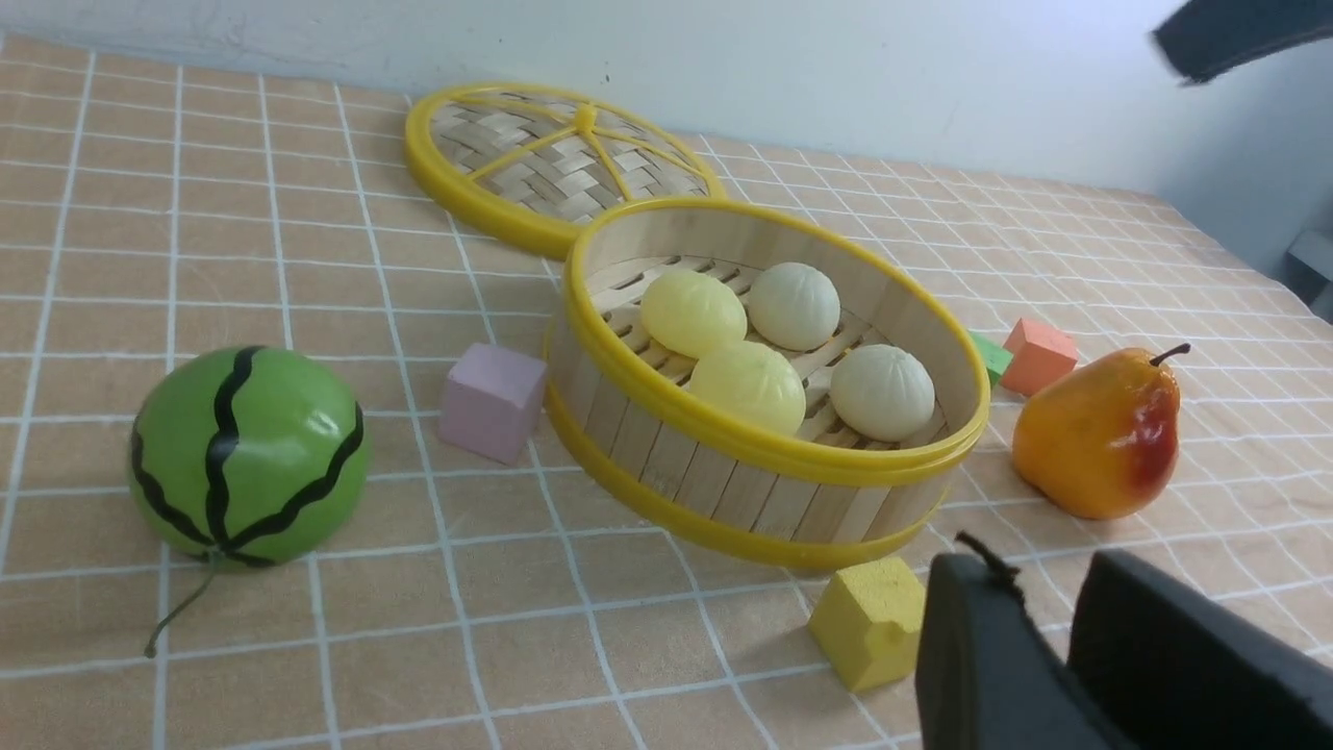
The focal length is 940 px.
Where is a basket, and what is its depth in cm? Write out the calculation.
Location: (812, 501)
Opposite edges: (563, 296), (952, 475)
Span in pixels = sqrt((952 - 563)^2 + (475 - 296)^2) = 428 px
True span: about 19.1 cm
Depth = focal length * true span / span in pixels = 940 * 19.1 / 428 = 41.9 cm
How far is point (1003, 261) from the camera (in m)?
0.761
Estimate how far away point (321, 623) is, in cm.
32.5
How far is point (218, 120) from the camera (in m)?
0.577
